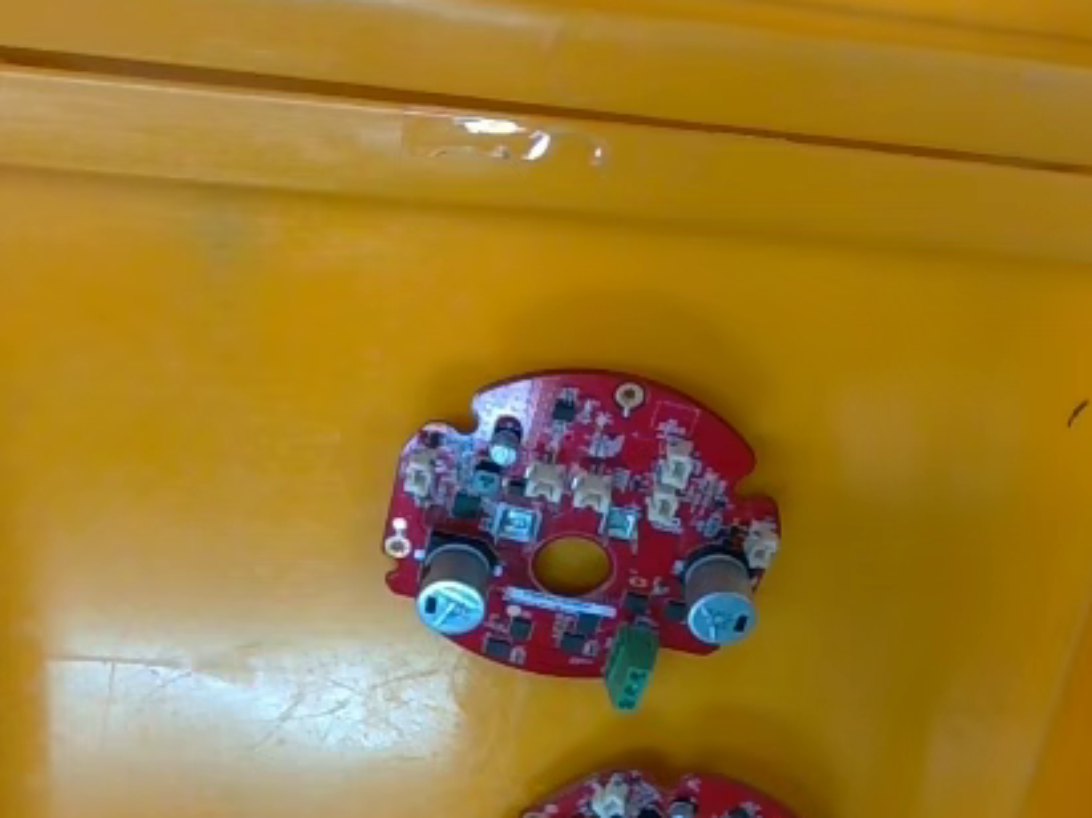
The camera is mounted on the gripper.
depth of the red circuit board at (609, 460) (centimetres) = 23.8
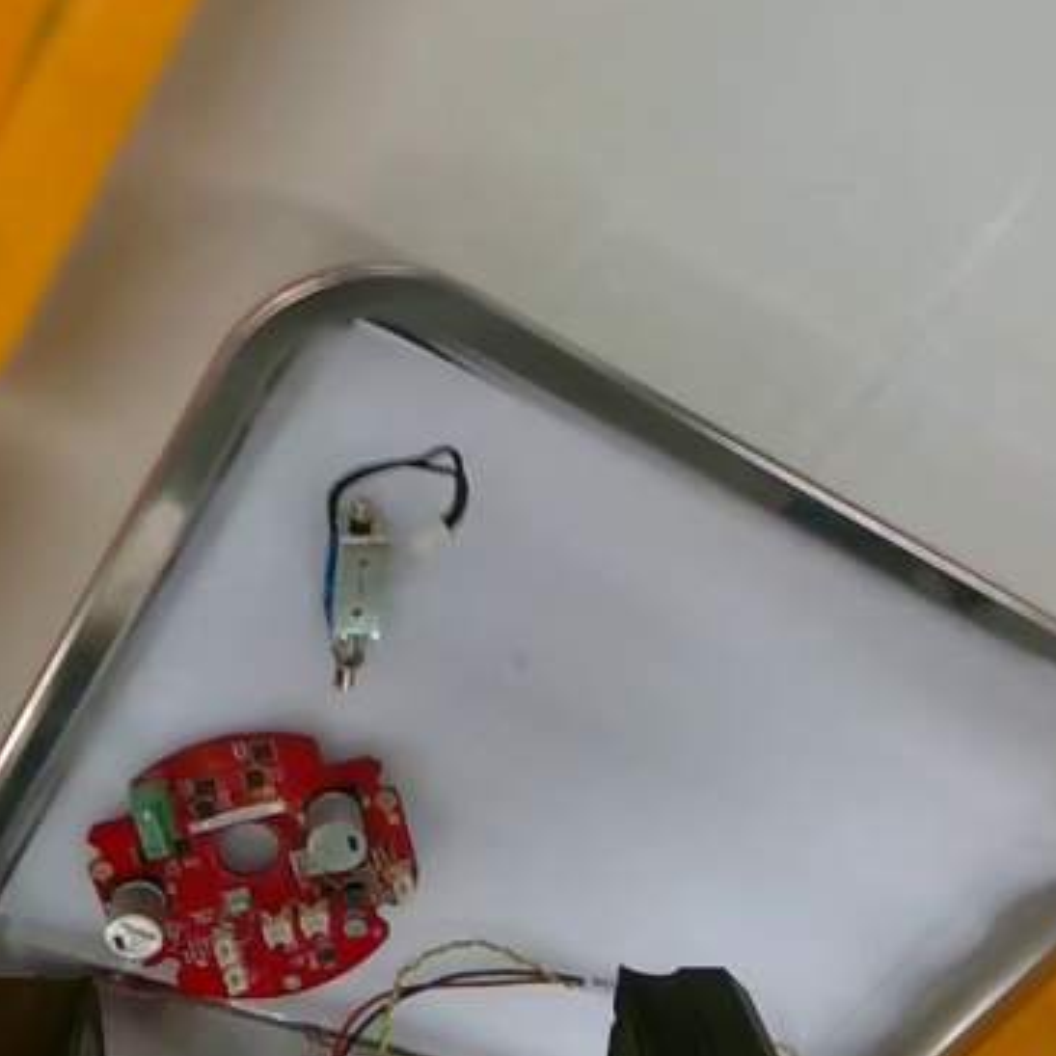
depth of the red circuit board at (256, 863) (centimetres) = 33.3
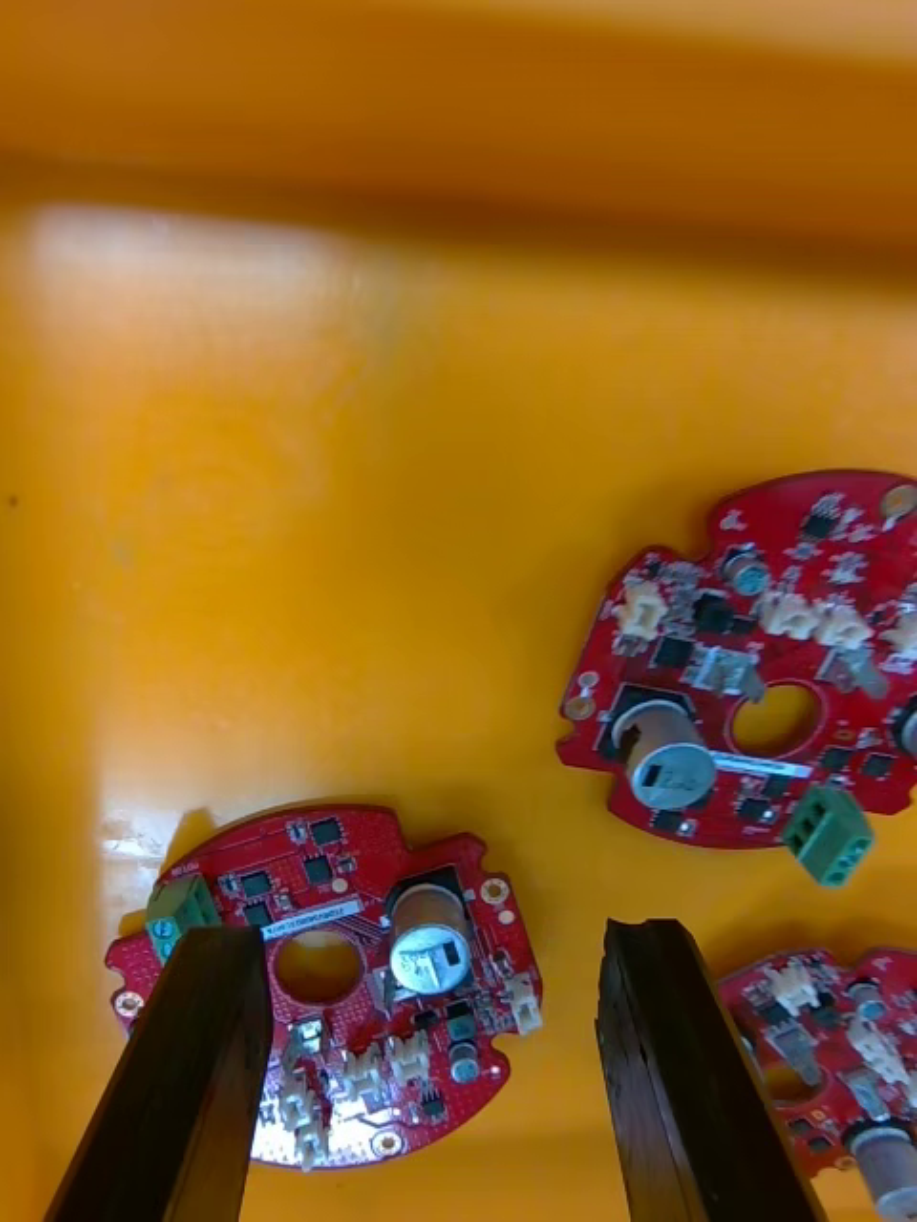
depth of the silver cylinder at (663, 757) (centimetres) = 13.6
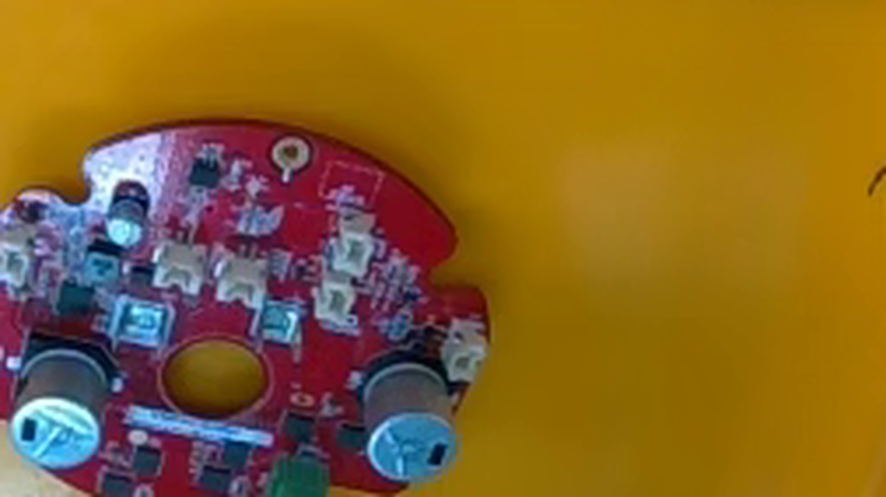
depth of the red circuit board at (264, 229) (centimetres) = 23.8
